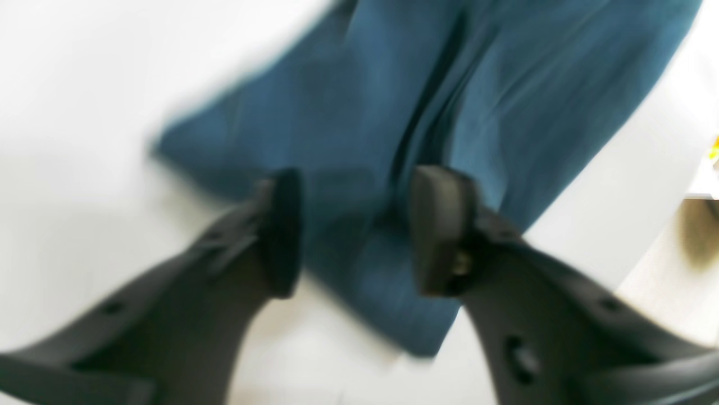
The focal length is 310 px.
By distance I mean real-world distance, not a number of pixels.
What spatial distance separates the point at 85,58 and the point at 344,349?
0.647 ft

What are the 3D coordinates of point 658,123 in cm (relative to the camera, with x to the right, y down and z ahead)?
(20.2, -5.7, 20.8)

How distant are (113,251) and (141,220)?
20mm

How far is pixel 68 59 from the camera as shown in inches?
5.61

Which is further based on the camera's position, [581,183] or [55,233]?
[581,183]

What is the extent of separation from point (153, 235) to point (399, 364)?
15.2cm

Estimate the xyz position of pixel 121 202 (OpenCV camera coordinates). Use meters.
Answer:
(-0.122, -0.002, 0.150)

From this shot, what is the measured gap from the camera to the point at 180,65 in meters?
0.148

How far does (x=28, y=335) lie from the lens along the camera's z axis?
0.490 ft

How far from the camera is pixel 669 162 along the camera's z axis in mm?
212

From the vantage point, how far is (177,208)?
6.09 inches

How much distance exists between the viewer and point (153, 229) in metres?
0.154

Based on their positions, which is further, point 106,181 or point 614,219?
point 614,219

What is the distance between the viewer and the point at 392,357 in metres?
0.178

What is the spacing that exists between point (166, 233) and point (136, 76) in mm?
78

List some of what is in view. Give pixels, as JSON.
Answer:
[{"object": "T-shirt", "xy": [393, 101]}]

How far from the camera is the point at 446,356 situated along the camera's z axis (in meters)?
0.183
